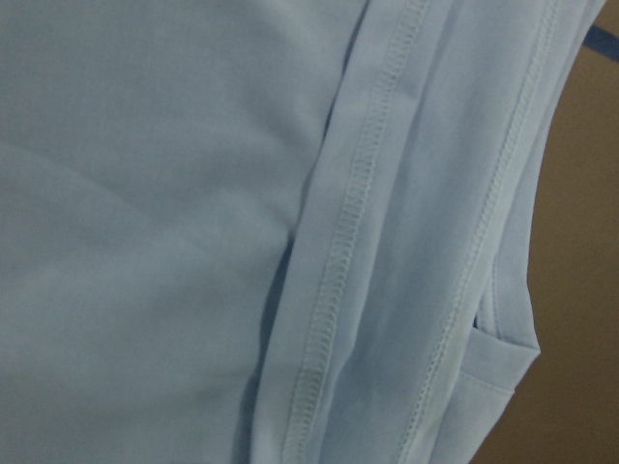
Estimate how far from the lens the hems @ (338, 261) is. (in cm) Number only.
=> 15.9
Of the spot at pixel (391, 175) and the spot at pixel (64, 125), which lies nearer to the camera?
=> spot at pixel (64, 125)
Camera distance of the spot at pixel (38, 190), in cm? Number only.
=> 13.7
From where this photo was taken, how far away is the spot at pixel (424, 80), in cm? Number only.
=> 16.5
How far back from the lens is the spot at pixel (526, 441), in cm? Number only.
=> 18.1
